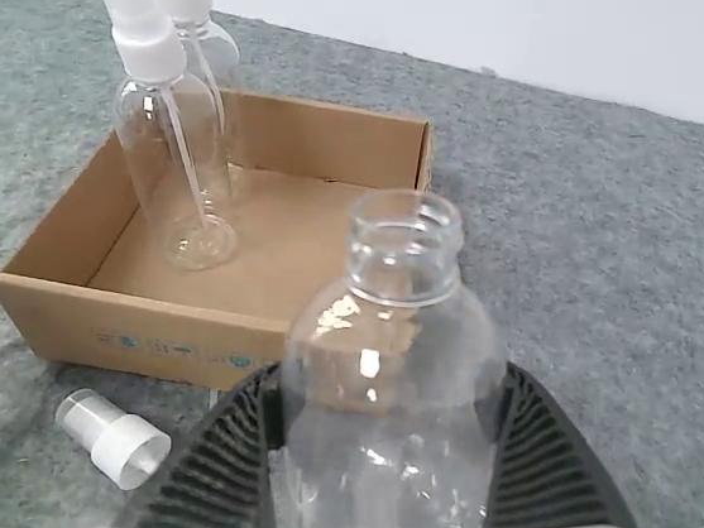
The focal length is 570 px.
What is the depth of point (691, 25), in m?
0.419
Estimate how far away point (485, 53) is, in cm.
46.6
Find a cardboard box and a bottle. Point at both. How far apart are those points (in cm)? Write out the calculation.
Cardboard box: at (91, 294), depth ≈ 20.9 cm
Bottle: at (167, 124), depth ≈ 23.4 cm
Offset across the image ≈ 7.0 cm
Depth offset = 23.4 − 20.9 = 2.5 cm
Total distance = √(offset across the image² + depth offset²) = √(7.0² + 2.5²) = 7.4 cm
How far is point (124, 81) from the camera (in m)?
0.231
